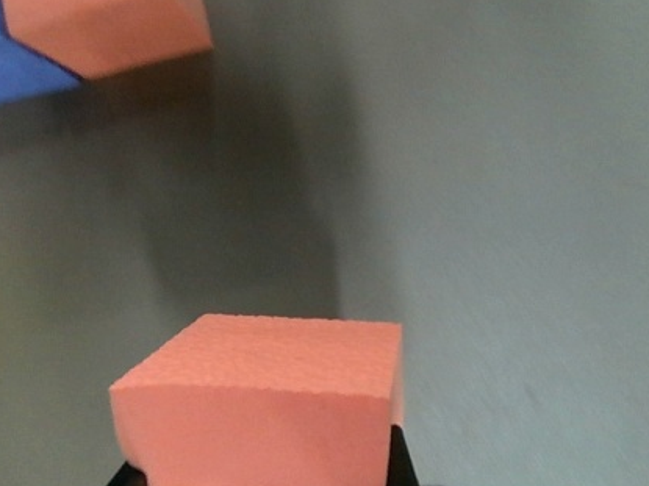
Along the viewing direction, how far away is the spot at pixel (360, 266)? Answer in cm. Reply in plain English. Looks like 25.3 cm.
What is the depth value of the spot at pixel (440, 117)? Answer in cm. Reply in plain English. Maybe 25.1 cm.
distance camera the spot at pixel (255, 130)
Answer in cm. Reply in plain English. I'd estimate 25.7 cm.
